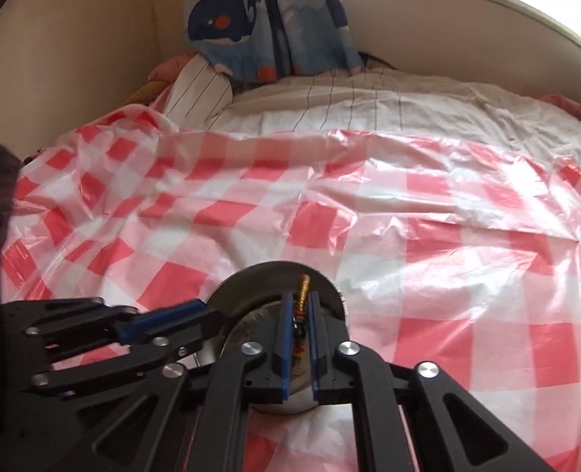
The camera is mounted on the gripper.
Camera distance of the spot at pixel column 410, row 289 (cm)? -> Around 18.0 centimeters.
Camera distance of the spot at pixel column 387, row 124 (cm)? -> Around 43.9 centimeters.
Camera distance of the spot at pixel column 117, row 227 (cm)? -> Around 31.1 centimeters.
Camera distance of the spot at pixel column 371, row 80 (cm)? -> Around 60.2 centimeters.
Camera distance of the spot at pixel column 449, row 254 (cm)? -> Around 19.3 centimeters.
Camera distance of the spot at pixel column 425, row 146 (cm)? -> Around 32.9 centimeters.
